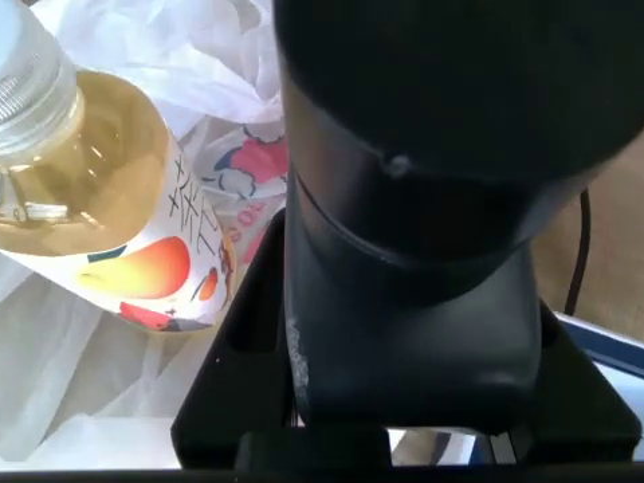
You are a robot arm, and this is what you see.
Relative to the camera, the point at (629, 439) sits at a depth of 6.8 cm.
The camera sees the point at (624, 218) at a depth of 27.7 cm.
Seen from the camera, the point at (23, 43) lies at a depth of 10.4 cm.
